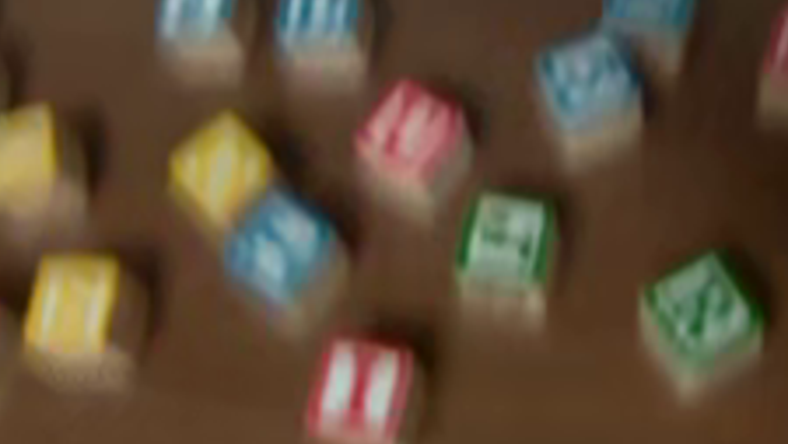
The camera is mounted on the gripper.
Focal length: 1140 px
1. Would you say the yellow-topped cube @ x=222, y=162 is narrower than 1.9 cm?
no
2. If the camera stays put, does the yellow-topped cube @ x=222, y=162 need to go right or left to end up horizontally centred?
right
